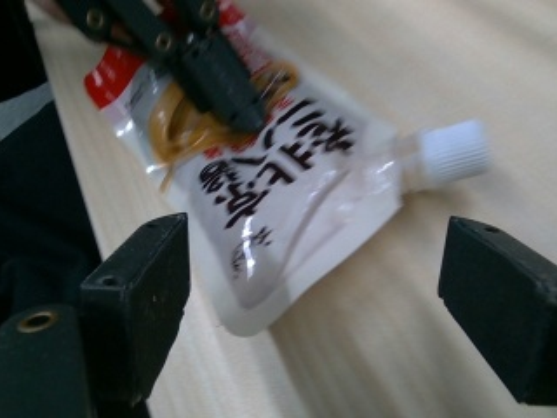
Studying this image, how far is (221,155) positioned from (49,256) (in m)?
0.150

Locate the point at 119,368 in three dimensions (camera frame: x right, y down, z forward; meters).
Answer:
(-0.028, 0.028, 0.066)

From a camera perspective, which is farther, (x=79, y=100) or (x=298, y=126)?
(x=79, y=100)

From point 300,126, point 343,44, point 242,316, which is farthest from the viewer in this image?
point 343,44

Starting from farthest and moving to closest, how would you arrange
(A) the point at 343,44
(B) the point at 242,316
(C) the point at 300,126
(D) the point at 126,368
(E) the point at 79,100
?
(E) the point at 79,100
(A) the point at 343,44
(C) the point at 300,126
(B) the point at 242,316
(D) the point at 126,368

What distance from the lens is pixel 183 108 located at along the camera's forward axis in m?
0.159

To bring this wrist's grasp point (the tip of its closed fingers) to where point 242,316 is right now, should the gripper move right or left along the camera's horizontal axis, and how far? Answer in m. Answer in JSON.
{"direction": "left", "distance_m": 0.020}

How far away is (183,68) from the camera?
0.469 feet

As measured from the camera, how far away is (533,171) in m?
0.129

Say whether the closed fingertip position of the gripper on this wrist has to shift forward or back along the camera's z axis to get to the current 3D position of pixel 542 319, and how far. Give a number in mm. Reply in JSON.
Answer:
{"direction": "back", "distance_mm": 48}

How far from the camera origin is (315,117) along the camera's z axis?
0.465 feet

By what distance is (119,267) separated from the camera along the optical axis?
6.9 centimetres

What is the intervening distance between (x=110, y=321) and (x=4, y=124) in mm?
1509

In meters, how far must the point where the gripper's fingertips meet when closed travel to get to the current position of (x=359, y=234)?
0.023

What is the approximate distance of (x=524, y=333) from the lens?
6.9 centimetres

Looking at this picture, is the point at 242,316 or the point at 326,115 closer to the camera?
the point at 242,316

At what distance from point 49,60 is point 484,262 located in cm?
28.2

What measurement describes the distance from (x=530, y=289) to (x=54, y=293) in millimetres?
231

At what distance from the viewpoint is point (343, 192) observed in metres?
0.130

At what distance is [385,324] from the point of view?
12.0cm

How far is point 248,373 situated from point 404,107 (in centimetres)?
11.9

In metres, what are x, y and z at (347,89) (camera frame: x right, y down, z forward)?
(0.031, -0.053, 0.168)

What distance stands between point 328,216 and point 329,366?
48 millimetres

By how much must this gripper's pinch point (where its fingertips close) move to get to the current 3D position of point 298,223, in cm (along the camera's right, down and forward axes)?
(-0.2, -0.2, 1.3)

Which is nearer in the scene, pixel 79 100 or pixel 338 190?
pixel 338 190

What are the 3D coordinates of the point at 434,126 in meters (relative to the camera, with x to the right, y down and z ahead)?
(0.061, -0.032, 0.147)

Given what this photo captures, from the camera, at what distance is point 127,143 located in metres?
0.190
